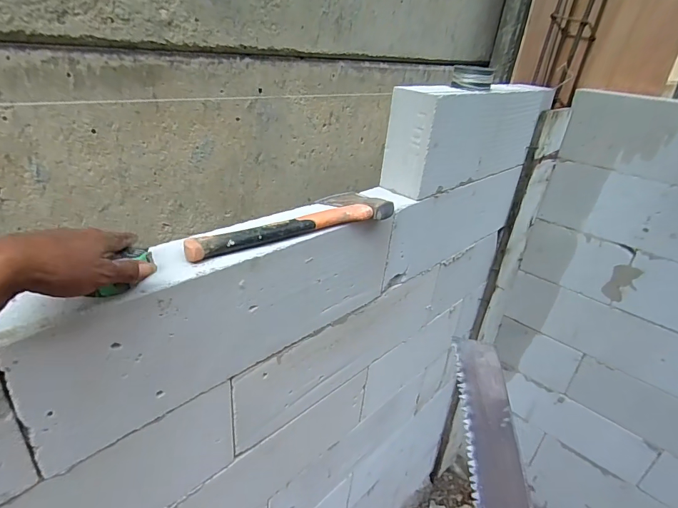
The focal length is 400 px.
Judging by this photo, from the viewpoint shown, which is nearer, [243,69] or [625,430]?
[243,69]

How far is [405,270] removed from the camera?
2.862 feet

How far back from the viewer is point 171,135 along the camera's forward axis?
0.677 m

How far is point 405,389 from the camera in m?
1.184

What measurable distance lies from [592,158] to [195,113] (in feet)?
3.690

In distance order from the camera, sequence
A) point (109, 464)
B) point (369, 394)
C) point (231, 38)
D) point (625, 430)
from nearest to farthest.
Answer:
point (109, 464)
point (231, 38)
point (369, 394)
point (625, 430)

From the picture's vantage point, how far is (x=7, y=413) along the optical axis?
0.393 meters

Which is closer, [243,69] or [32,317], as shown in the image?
[32,317]

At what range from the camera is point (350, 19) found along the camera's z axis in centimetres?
83.3

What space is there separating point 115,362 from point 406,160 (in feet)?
1.946

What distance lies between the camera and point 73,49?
53.4 cm

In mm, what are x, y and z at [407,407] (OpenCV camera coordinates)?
(221, 494, 1281)

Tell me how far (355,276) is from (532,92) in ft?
2.224

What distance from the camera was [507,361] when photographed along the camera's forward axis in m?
1.611

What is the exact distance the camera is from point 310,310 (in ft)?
2.230

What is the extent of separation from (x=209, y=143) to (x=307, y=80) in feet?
0.826

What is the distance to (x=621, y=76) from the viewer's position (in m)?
1.127

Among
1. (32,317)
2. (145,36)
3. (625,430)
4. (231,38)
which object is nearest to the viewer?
(32,317)

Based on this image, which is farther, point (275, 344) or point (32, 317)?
point (275, 344)

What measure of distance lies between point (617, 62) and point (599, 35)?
9.7cm

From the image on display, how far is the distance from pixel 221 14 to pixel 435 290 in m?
0.769

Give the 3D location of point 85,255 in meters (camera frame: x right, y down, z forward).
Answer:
(-0.227, 0.001, 0.358)

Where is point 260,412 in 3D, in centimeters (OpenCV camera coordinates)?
(-13.7, 27.9, 70.2)
